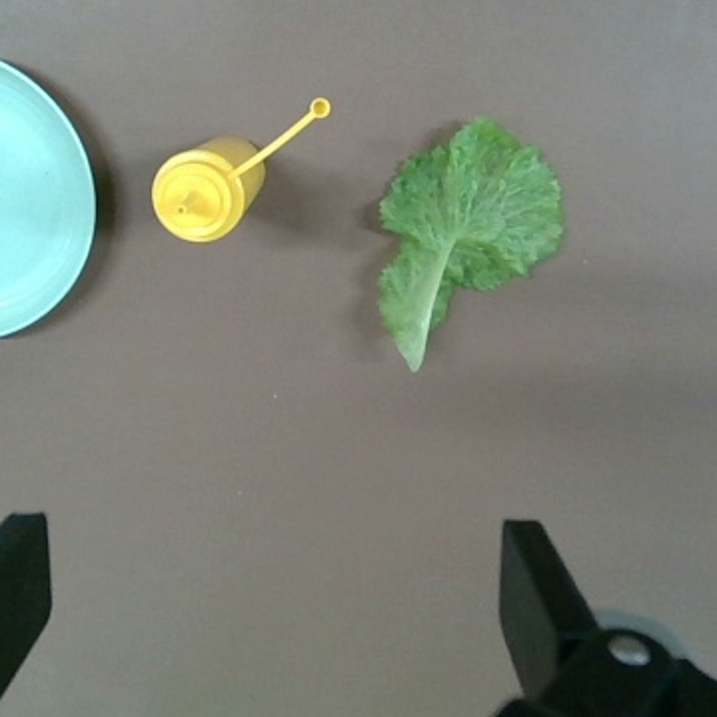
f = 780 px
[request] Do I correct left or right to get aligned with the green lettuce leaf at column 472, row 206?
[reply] right
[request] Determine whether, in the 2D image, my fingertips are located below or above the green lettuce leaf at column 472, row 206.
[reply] below
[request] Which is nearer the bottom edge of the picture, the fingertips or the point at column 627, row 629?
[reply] the point at column 627, row 629
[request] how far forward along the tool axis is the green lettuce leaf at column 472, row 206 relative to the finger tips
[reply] approx. 0.364 m
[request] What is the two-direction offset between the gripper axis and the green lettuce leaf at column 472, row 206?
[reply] right 0.108 m; up 0.050 m
